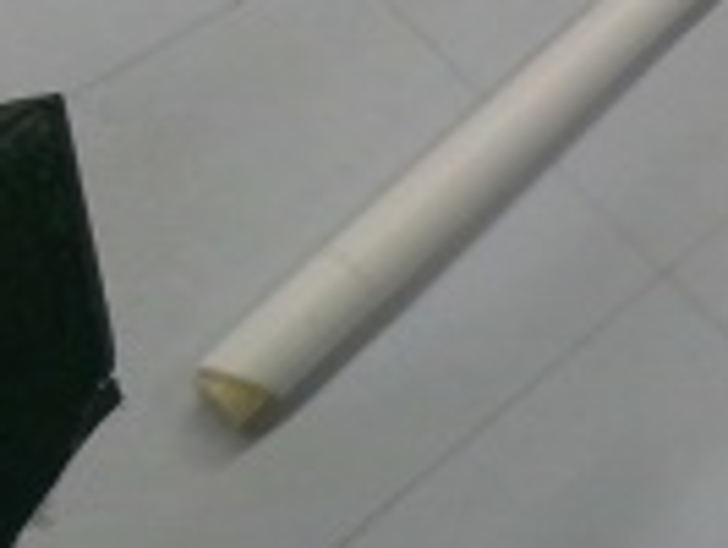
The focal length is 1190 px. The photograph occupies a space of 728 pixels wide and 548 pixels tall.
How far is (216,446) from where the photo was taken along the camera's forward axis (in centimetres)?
19.1

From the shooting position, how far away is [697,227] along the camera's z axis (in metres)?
0.206

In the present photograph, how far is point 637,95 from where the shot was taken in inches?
8.64

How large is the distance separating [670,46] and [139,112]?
99 mm

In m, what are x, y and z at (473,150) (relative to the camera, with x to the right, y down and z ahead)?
(0.019, -0.021, 0.205)

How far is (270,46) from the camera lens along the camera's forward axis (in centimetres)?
22.6

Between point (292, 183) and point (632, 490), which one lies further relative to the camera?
point (292, 183)

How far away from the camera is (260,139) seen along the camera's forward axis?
0.217m

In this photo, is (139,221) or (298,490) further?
(139,221)

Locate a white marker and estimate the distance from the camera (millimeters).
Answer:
(478, 161), 205 millimeters

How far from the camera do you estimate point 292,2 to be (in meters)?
0.231

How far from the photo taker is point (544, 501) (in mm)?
185

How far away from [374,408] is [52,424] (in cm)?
10.8

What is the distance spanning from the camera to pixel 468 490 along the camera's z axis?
18.6cm

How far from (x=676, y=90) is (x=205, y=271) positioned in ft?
0.302

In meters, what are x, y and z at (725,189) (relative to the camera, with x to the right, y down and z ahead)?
(0.066, -0.016, 0.210)

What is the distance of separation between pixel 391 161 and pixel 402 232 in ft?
0.068
